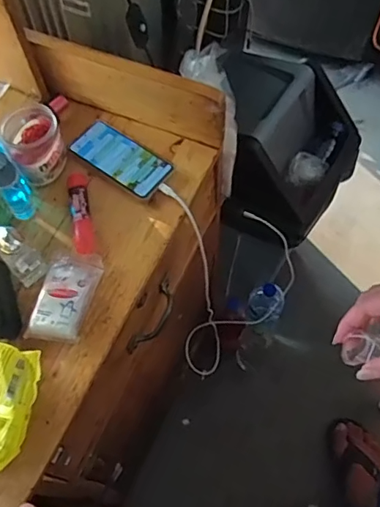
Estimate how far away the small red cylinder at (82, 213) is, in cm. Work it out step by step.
Edge pixels: (75, 172), (86, 254)
Real size parallel to the image plane ≈ 11.7 cm
Size in pixels = sqrt((86 - 75)^2 + (254 - 172)^2) = 83 px
Focal length ≈ 500 px
Depth = focal length * real size / size in pixels = 500 * 11.7 / 83 = 70.5 cm
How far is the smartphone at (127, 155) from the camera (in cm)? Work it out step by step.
Edge pixels: (82, 133), (160, 185)
Real size parallel to the image plane ≈ 13.9 cm
Size in pixels = sqrt((160 - 82)^2 + (185 - 133)^2) = 94 px
Depth = focal length * real size / size in pixels = 500 * 13.9 / 94 = 73.9 cm
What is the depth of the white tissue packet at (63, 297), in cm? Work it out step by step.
Edge pixels: (79, 255), (45, 339)
Real size parallel to the image plane ≈ 11.7 cm
Size in pixels = sqrt((79 - 45)^2 + (339 - 255)^2) = 91 px
Depth = focal length * real size / size in pixels = 500 * 11.7 / 91 = 64.3 cm
